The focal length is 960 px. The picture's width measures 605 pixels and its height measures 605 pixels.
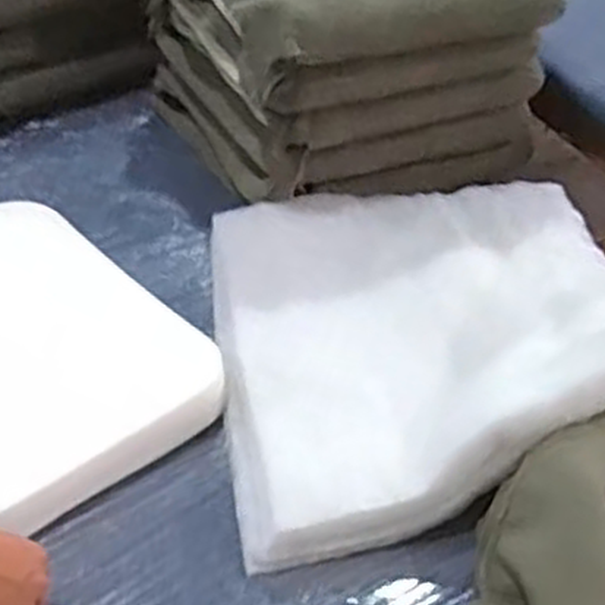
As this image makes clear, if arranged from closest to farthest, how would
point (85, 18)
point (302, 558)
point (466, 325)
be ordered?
point (302, 558) < point (466, 325) < point (85, 18)

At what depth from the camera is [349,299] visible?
1174 mm

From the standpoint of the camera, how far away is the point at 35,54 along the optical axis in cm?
153.4

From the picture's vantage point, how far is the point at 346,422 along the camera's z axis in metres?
1.016

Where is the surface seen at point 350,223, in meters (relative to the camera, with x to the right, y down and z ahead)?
(0.065, -0.103, 1.293)

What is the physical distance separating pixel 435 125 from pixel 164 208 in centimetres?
39.7

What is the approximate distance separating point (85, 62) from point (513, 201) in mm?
700

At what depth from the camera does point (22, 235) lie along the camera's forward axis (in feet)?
4.218

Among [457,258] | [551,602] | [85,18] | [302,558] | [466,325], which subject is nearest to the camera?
[551,602]

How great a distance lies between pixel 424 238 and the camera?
1268 millimetres

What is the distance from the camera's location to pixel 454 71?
1.281 m

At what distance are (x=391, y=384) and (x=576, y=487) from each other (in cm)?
25.3

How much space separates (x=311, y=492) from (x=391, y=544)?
0.332 ft

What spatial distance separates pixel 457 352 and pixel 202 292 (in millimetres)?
371

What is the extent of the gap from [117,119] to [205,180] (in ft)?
0.718

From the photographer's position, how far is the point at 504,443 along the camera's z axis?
3.064 feet

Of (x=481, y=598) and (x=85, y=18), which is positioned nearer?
(x=481, y=598)

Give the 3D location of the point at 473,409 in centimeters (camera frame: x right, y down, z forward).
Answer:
(17.8, 11.1, 98.7)

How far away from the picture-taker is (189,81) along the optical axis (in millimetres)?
1503

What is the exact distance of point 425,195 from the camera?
4.488ft

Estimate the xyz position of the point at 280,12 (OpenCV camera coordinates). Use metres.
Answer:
(-0.022, -0.319, 1.121)

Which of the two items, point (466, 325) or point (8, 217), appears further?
point (8, 217)

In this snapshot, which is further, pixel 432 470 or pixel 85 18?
pixel 85 18
